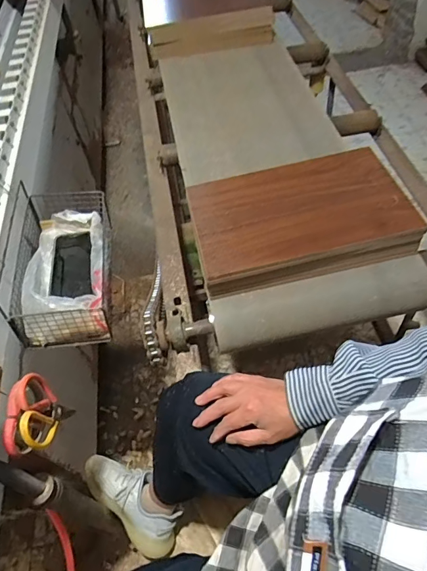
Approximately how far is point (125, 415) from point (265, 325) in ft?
2.74

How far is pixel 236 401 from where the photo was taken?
53.4 centimetres

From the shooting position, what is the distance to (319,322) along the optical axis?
28.59 inches

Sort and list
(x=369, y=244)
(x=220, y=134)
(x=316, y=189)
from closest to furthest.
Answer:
(x=369, y=244) → (x=316, y=189) → (x=220, y=134)

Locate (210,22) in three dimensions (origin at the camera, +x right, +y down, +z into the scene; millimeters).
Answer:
(-9, -843, 1321)

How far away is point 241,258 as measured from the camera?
0.70 m

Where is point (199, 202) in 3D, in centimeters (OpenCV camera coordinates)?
(-2.8, -16.3, 81.1)

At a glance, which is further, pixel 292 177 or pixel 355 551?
pixel 292 177

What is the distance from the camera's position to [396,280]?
0.75 m

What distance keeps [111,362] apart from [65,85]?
1082 mm

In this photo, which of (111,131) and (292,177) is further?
(111,131)

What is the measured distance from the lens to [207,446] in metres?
0.57

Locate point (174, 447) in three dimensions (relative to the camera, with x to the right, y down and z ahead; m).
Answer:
(-0.058, 0.240, 0.598)

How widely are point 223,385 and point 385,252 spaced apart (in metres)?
0.40

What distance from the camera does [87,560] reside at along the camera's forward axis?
109.5cm

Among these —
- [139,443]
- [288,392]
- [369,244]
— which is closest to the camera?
[288,392]

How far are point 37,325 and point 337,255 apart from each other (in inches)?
19.82

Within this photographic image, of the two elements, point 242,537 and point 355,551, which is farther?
point 242,537

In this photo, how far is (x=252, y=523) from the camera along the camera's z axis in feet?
1.71

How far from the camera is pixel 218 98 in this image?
110.4cm

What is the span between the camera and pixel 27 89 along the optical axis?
881 millimetres

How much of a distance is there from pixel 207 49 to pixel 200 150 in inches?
24.69

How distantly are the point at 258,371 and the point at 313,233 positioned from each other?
2.736ft
